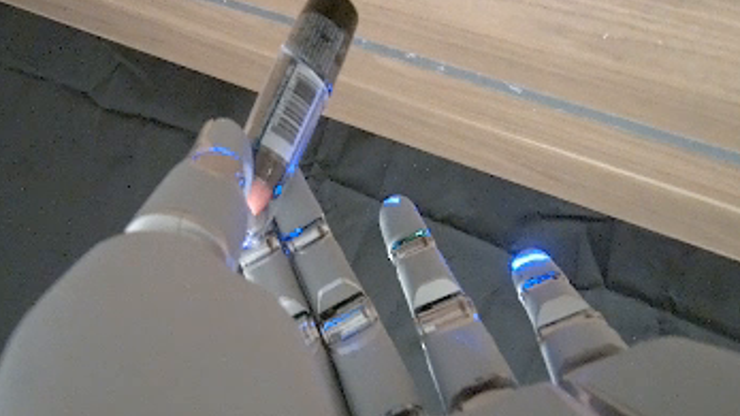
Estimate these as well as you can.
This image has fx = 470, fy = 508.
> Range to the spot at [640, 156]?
I'd estimate 41.2 cm.
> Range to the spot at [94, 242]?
I'd estimate 79.2 cm.
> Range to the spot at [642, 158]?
I'd estimate 41.0 cm.
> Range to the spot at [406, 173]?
I'd estimate 71.5 cm.
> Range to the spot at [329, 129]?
I'd estimate 72.4 cm.
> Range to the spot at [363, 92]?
I'd estimate 49.4 cm.
